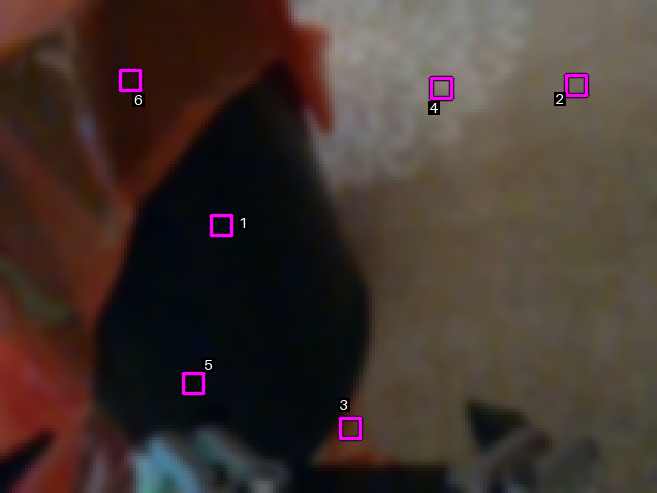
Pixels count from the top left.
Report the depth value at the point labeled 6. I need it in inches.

Looks like 7.7 in.

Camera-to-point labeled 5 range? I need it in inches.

11.0 in.

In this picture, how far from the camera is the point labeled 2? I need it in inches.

About 18.4 in from the camera.

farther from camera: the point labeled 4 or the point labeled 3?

The more distant is the point labeled 4.

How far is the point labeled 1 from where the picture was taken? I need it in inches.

Approximately 10.0 in.

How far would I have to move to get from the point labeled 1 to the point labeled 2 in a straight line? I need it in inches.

15.5 in or so.

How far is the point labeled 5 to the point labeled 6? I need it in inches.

Close to 5.6 in.

